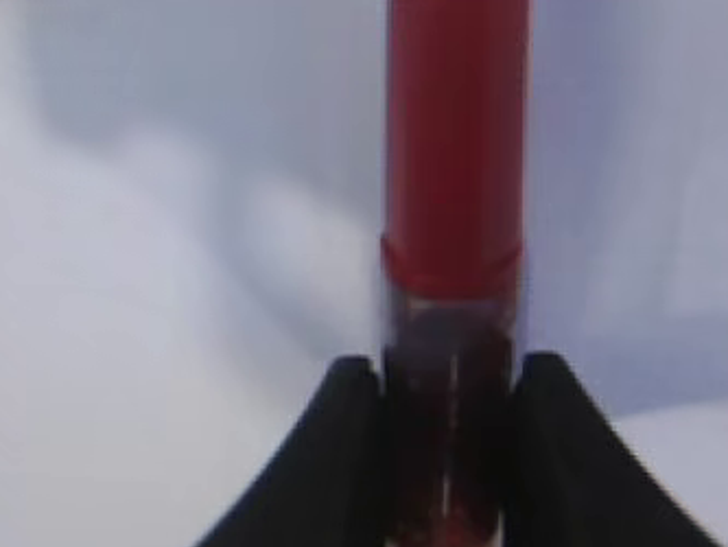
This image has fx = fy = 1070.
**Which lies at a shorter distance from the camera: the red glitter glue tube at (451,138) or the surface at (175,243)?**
the red glitter glue tube at (451,138)

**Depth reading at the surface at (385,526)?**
0.113 metres

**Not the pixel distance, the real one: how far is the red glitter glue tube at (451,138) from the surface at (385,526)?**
0.043 metres

